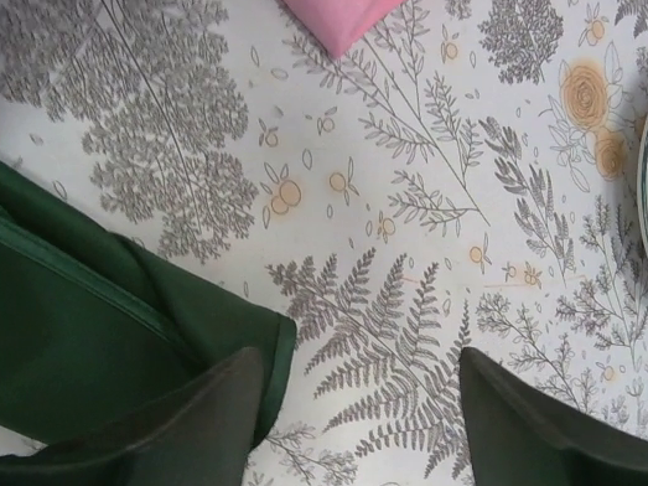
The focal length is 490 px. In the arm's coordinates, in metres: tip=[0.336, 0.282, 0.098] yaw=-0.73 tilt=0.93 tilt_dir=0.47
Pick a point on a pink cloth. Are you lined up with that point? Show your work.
Pink cloth: at (340, 19)
Spot straight below the gripper: (298, 339)
Gap right in the image ≈ 0.019 m
Gap up in the image ≈ 0.138 m
Image right, in the arm's axes = (cos(yaw), sin(yaw)) = (cos(-0.73), sin(-0.73)) = (0.745, -0.667)
Image up, in the arm's axes = (-sin(yaw), cos(yaw)) = (0.667, 0.745)
Move = gap right × image right + gap up × image up = 0.019 × (0.745, -0.667) + 0.138 × (0.667, 0.745) = (0.106, 0.090) m
Target = tip + move = (0.336, 0.282) + (0.106, 0.090) = (0.442, 0.372) m
Distance to move = √(0.106² + 0.090²) = 0.139 m
Lined up (within 0.02 m)? 0.139 ≥ 0.02, so no
